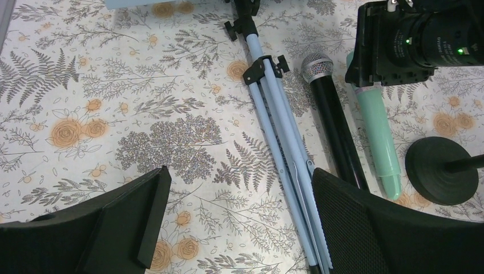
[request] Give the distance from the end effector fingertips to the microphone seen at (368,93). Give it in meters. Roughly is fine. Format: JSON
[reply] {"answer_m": 0.31}
